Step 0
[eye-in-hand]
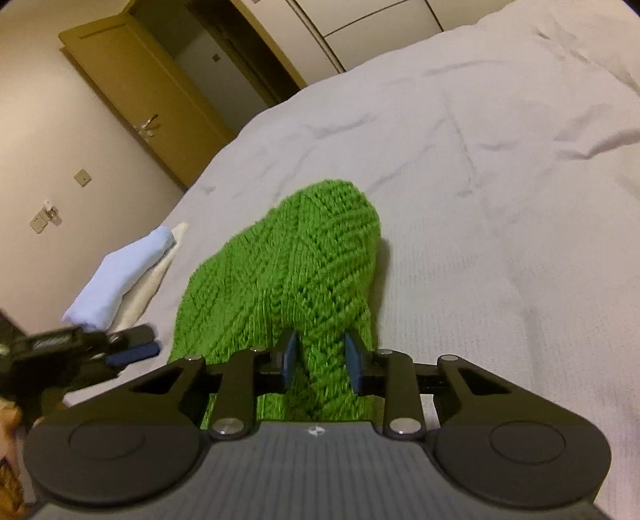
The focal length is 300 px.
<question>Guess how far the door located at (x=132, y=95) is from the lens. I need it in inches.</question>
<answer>59.0</answer>
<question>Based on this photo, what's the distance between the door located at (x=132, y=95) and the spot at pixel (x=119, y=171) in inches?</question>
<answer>22.9</answer>
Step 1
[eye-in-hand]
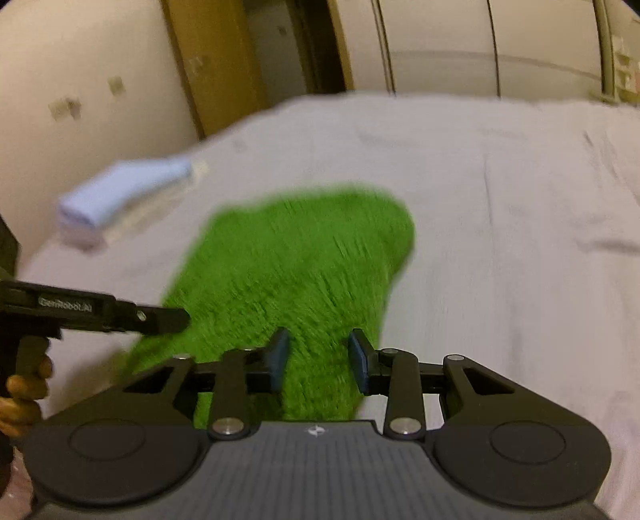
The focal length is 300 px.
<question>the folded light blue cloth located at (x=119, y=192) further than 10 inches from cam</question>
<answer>Yep</answer>
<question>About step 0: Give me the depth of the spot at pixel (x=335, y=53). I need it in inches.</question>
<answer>69.0</answer>
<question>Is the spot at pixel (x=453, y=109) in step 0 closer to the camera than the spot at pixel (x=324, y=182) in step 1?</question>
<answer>Yep</answer>
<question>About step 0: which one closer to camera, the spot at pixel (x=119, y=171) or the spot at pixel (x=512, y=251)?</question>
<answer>spot at pixel (x=512, y=251)</answer>
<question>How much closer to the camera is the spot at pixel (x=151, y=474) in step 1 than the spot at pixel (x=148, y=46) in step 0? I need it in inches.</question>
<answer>60.4</answer>
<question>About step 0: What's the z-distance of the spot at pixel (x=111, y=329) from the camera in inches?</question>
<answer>16.9</answer>
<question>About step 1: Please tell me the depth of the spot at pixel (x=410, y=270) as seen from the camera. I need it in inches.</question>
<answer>11.6</answer>
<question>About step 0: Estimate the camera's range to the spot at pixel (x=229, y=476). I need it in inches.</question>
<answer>1.7</answer>
